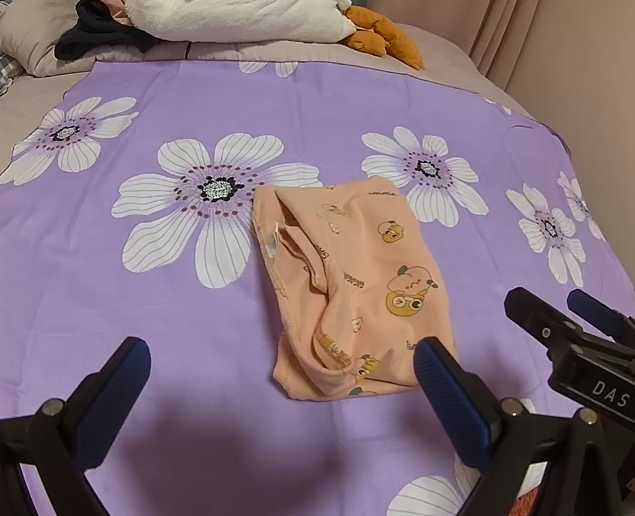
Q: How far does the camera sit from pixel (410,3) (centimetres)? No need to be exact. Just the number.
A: 101
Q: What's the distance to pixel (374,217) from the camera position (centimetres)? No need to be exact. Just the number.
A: 32
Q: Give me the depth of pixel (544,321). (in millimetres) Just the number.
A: 131
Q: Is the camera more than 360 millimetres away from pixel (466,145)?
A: Yes
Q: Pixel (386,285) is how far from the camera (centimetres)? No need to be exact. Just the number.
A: 28
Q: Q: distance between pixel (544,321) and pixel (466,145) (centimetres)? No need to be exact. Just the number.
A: 57
